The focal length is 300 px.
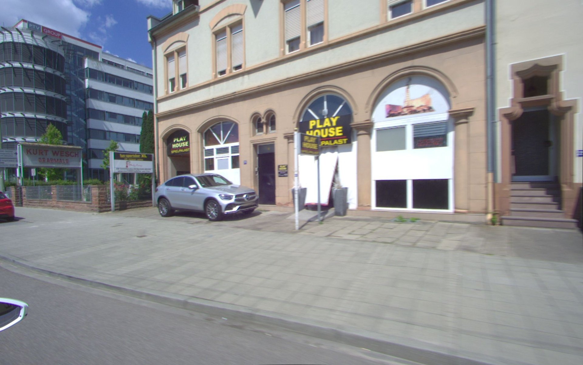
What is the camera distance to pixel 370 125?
31.2 feet

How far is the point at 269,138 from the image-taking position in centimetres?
1206

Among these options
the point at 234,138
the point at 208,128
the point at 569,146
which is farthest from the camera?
the point at 208,128

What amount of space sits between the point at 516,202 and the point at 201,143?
12796mm

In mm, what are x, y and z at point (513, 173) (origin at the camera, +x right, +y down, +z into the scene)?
(6642, -415, 8951)

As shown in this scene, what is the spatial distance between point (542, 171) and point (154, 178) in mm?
16737

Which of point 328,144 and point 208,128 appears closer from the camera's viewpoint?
point 328,144

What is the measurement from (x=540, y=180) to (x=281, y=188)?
822cm

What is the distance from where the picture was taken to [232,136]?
13873 millimetres

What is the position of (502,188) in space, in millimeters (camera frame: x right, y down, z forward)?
(5361, 12, 7593)

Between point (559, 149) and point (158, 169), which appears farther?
point (158, 169)

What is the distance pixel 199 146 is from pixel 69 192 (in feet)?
27.3

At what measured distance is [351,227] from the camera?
8.14 meters

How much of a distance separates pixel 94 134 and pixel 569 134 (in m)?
60.9

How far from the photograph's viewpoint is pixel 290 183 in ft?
37.9

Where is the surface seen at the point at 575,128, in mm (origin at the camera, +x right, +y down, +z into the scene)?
(6453, -1291, 6771)

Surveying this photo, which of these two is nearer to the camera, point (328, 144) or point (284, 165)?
point (328, 144)

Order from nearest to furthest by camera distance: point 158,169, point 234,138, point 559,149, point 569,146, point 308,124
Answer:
point 569,146 < point 559,149 < point 308,124 < point 234,138 < point 158,169

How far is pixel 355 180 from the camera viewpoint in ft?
33.4

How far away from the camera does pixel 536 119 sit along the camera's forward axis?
8.50 m

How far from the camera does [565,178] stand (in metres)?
7.00

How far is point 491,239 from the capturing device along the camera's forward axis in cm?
614

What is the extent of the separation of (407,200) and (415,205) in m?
0.30
